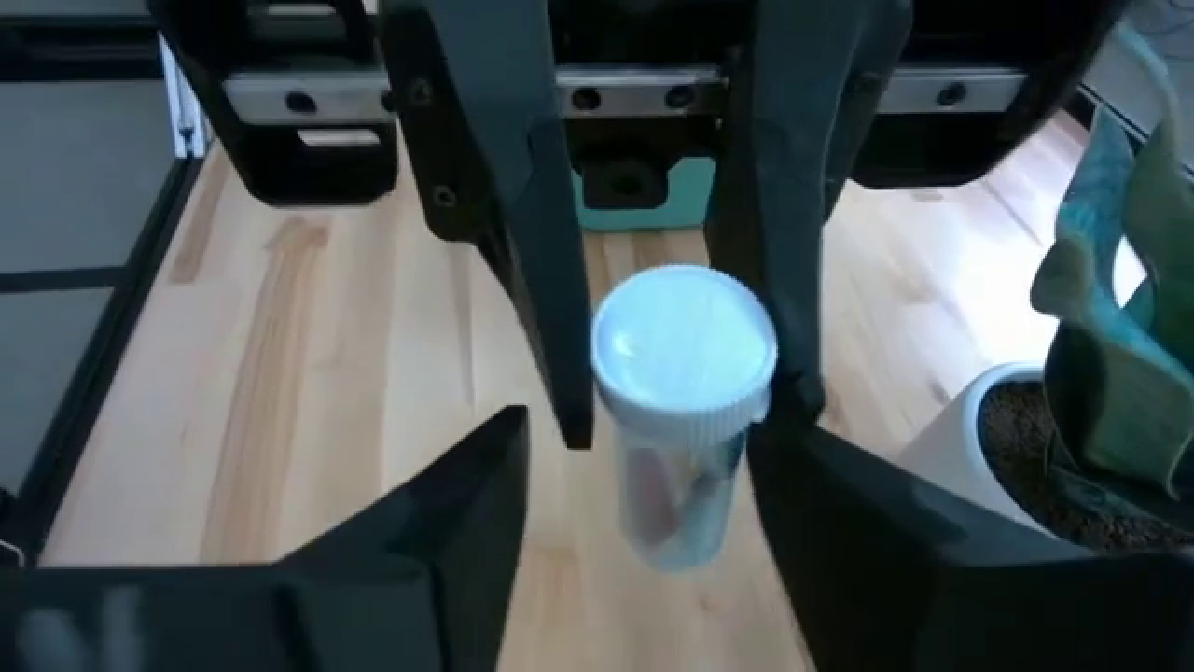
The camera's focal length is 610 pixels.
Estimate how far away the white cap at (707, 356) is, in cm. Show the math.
True span ≈ 2.5 cm
Opposite edges: (592, 356), (777, 356)
Span in the image = 777 − 592 = 185 px
Distance = focal length × true span / span in the image = 610 × 2.5 / 185 = 8.2 cm
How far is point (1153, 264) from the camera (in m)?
0.167
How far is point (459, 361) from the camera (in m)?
0.338
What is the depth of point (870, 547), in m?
0.068
